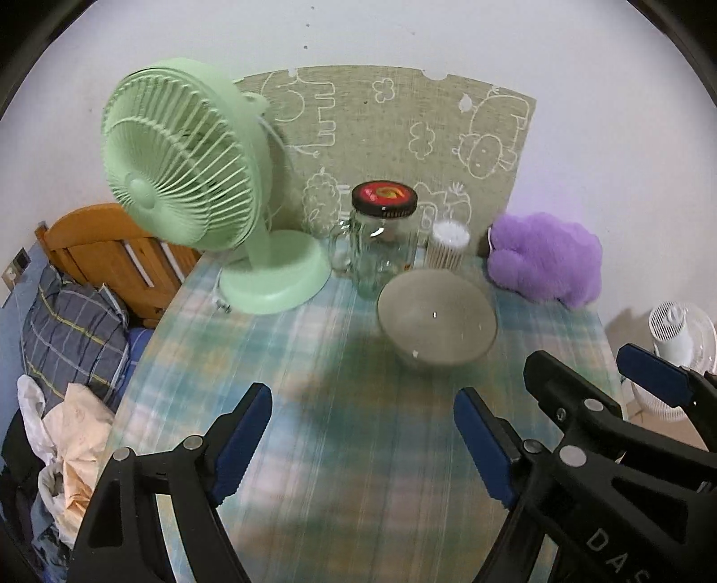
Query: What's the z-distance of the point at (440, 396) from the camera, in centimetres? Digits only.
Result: 27.9
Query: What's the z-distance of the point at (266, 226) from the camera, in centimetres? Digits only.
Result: 33.1
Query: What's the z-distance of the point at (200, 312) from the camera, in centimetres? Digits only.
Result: 34.6
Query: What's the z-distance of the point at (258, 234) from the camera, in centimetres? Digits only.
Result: 33.2
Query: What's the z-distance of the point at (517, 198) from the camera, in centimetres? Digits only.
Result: 34.3
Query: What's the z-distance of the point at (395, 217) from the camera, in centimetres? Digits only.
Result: 26.2
